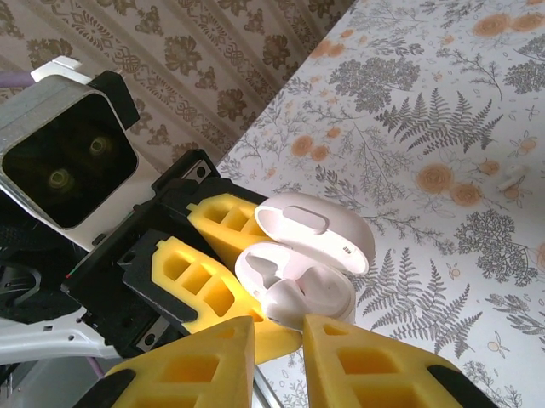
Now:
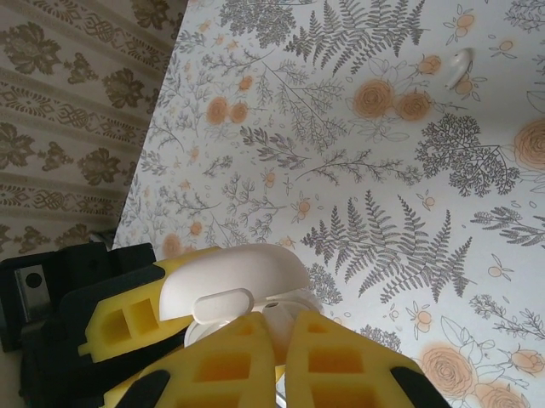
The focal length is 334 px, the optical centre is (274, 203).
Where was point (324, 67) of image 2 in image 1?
[402, 142]
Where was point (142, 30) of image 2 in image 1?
[263, 65]
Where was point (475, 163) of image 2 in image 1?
[503, 255]
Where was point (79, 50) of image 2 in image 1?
[213, 65]
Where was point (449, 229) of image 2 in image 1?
[464, 300]
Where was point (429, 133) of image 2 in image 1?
[472, 219]
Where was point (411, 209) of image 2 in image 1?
[438, 274]
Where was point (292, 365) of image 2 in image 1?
on the gripper
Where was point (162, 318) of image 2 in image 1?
moved
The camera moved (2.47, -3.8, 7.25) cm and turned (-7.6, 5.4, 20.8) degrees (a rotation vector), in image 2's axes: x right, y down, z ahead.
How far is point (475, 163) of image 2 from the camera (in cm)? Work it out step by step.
Match in image 1: (503, 255)
Lens distortion: small
With the camera's turn undone = (503, 255) rotated by (7.6, -5.4, -20.8) degrees = (456, 135)
Parallax in y = 135 - 163 = -28 px
Pixels from centre = 135 - 203 = -68 px
Depth = (focal length * move down - pixels from centre * move ahead) / parallax = (334 * (-3.8) - (-68) * 7.25) / (-28) = (-1269.2 - (-493)) / (-28) = -776.2 / (-28) = 27.7 cm
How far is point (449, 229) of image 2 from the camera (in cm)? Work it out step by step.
Match in image 1: (464, 300)
Lens distortion: small
With the camera's turn undone = (464, 300) rotated by (7.6, -5.4, -20.8) degrees = (435, 188)
Parallax in y = 188 - 229 = -41 px
Pixels from centre = 188 - 203 = -15 px
Depth = (focal length * move down - pixels from centre * move ahead) / parallax = (334 * (-3.8) - (-15) * 7.25) / (-41) = (-1269.2 - (-108.75)) / (-41) = -1160.45 / (-41) = 28.3 cm
